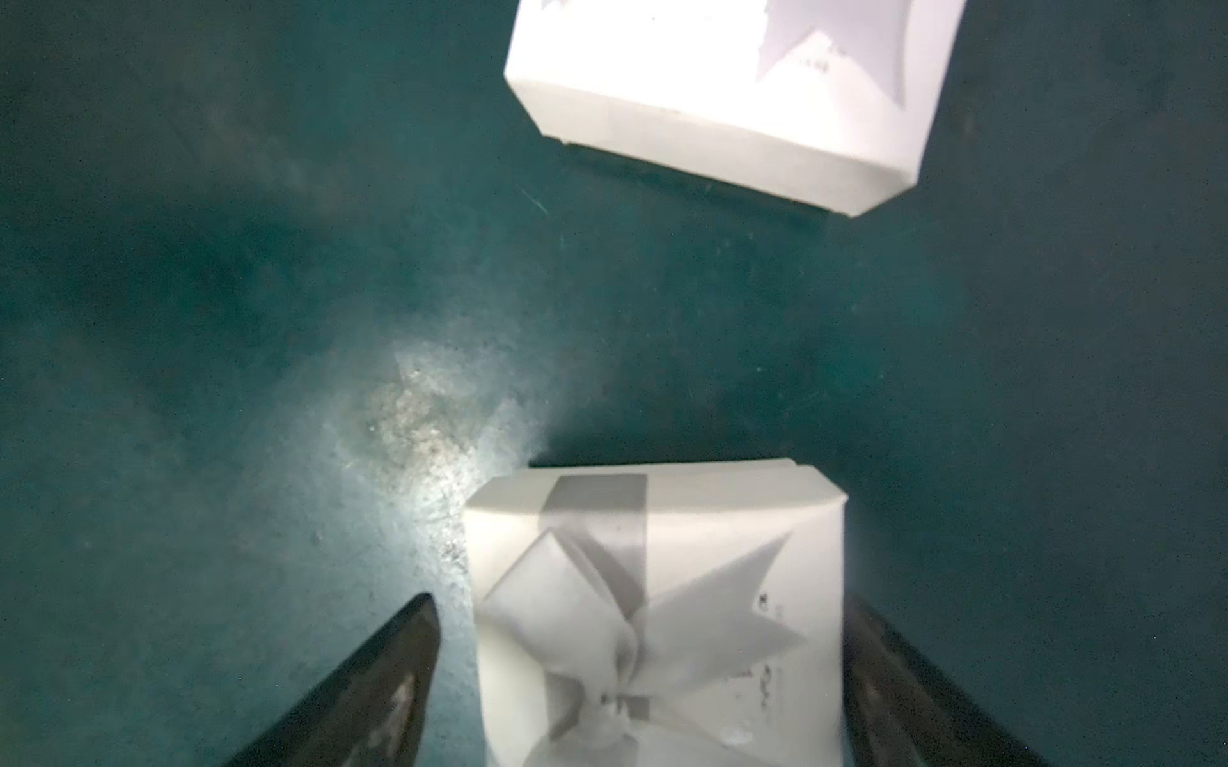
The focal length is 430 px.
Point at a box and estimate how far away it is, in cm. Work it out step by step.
Position in the image: (675, 531)
Endpoints: (475, 613), (841, 613)
Apparent size = 841 − 475 = 366 px
True size ≈ 6.6 cm
Depth = focal length × true size ÷ apparent size = 430 × 6.6 ÷ 366 = 7.8 cm
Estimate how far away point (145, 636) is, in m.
0.133
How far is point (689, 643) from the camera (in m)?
0.076
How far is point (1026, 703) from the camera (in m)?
0.118
